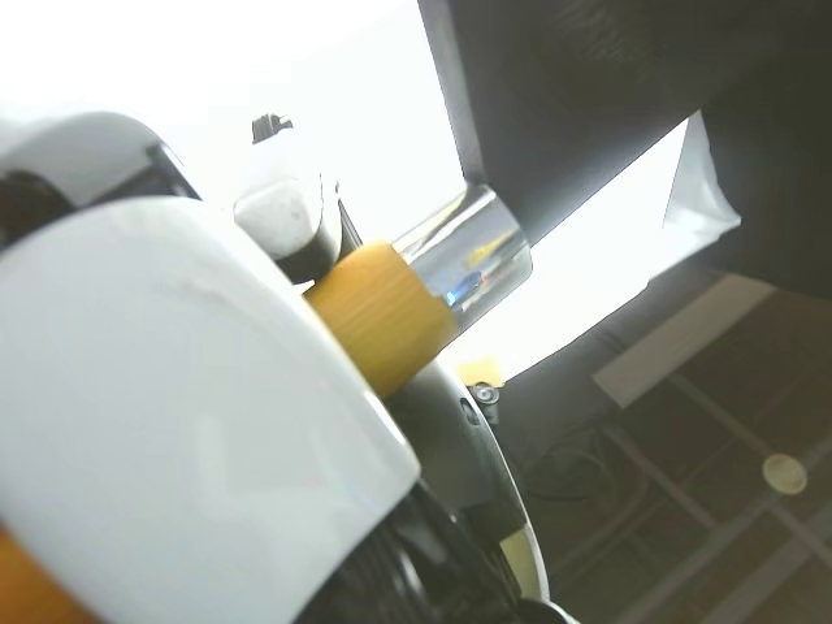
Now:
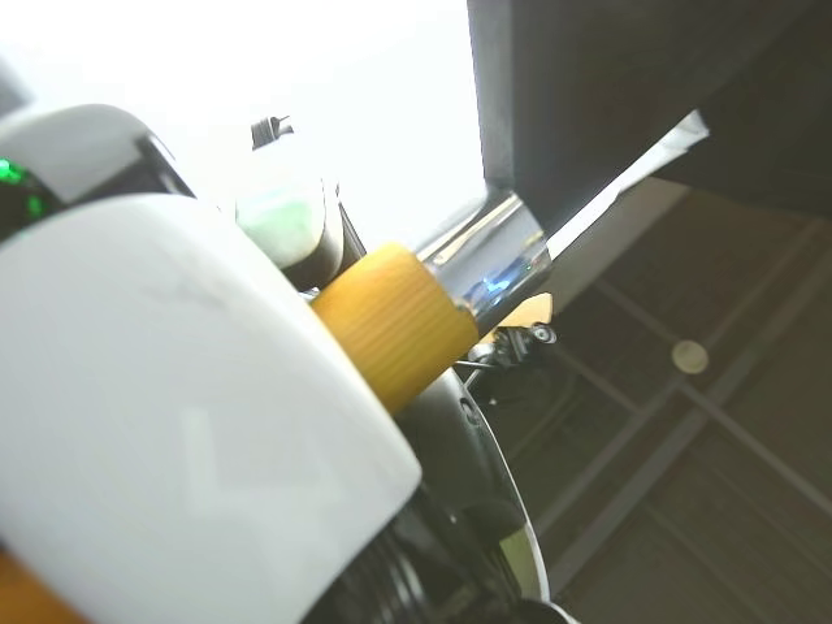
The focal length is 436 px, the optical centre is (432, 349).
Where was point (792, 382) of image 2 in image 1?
out of view
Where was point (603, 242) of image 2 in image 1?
[680, 338]
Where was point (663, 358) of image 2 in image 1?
[752, 471]
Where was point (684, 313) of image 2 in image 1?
[779, 423]
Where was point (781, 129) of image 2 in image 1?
out of view
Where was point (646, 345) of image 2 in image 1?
[731, 454]
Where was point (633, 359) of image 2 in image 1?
[715, 468]
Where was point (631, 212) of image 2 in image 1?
[712, 309]
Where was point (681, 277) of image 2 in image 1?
[775, 382]
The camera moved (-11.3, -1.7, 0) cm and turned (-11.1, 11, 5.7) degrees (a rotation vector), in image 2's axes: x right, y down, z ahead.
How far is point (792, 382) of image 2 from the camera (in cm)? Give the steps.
Same point in image 1: out of view, so can't triangulate
Depth ~ 220.3 cm
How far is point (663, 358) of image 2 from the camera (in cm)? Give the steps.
Same point in image 1: (752, 471)
Lens distortion: too large to triangulate
Depth ~ 230.7 cm
